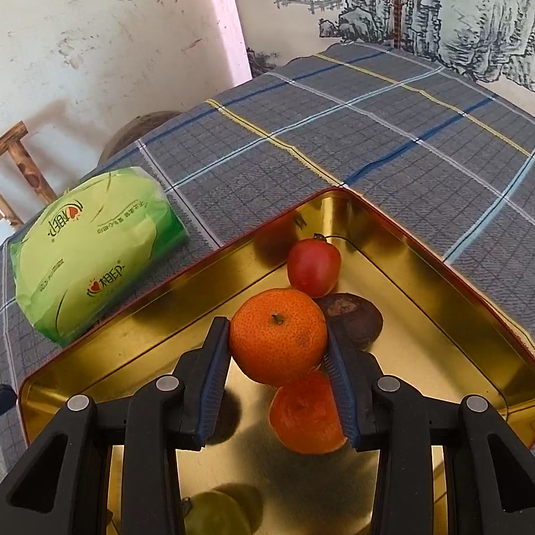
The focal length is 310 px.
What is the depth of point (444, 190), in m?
0.230
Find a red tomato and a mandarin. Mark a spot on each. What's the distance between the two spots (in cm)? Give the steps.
Red tomato: pixel (313, 266), depth ≈ 17.0 cm
Mandarin: pixel (279, 334), depth ≈ 10.3 cm
Gap across the image ≈ 2.8 cm
Depth gap = 17.0 − 10.3 = 6.7 cm
Straight-line distance = √(gap across the image² + depth gap²) = √(2.8² + 6.7²) = 7.3 cm
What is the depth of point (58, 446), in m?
0.048
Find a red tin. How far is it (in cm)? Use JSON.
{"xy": [416, 252], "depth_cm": 14.6}
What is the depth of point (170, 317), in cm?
16.7
